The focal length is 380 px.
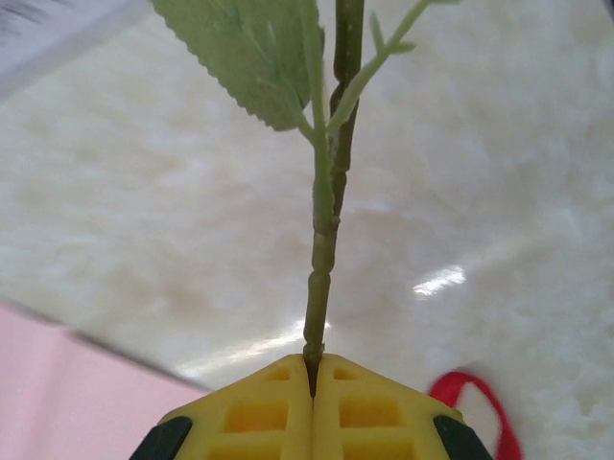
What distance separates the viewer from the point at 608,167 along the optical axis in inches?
9.33

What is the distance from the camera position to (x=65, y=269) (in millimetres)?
294

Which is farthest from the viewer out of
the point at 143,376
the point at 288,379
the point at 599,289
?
the point at 143,376

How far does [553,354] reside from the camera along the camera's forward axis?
9.37 inches

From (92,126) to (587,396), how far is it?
0.40 m

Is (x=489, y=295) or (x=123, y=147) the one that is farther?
(x=123, y=147)

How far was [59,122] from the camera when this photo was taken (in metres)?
0.30

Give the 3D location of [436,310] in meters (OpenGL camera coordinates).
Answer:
(0.086, -0.050, -0.250)

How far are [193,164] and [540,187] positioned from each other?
240 millimetres

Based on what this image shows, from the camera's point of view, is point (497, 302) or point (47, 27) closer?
point (497, 302)

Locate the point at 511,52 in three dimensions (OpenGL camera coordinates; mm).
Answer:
(136, 121, -248)

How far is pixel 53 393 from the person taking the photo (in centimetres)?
29.1

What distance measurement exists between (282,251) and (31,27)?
9.85 inches

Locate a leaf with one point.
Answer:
(254, 57)

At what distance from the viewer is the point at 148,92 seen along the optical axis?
288mm

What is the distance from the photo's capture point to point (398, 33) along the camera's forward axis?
25.9cm

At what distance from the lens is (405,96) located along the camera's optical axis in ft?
0.84

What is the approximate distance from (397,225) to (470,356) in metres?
0.10
